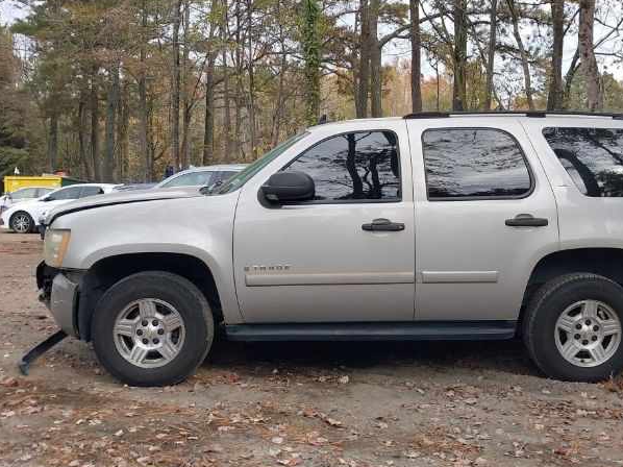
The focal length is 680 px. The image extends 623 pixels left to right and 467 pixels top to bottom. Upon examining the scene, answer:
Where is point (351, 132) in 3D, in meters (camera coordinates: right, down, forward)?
(0.30, -0.75, 5.02)

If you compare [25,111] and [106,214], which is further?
[25,111]

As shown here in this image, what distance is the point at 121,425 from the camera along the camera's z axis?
416 centimetres

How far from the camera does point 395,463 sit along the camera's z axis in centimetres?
364

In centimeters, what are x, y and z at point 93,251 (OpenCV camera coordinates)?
(-151, 13, 484)

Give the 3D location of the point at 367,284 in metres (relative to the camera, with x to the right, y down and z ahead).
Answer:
(0.39, 0.35, 4.77)

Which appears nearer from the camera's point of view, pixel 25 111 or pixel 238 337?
pixel 238 337

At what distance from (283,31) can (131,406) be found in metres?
26.1

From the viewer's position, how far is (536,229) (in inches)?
187

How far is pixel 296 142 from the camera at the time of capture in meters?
5.07

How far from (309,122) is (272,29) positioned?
12.6 m

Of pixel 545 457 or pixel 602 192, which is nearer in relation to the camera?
pixel 545 457

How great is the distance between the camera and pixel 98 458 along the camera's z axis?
146 inches

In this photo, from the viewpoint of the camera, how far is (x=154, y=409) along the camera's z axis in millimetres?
4429

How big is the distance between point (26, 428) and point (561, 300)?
11.7 ft

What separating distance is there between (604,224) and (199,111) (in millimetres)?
48080

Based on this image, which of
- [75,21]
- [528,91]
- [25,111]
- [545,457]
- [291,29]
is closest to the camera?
[545,457]

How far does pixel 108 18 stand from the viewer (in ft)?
93.4

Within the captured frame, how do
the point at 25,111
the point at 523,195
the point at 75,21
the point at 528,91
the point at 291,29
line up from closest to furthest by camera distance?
the point at 523,195 < the point at 528,91 < the point at 291,29 < the point at 75,21 < the point at 25,111

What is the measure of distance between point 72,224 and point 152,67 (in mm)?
26243

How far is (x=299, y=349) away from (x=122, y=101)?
132 feet

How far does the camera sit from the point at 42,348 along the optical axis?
5.40m

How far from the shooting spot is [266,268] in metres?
4.78
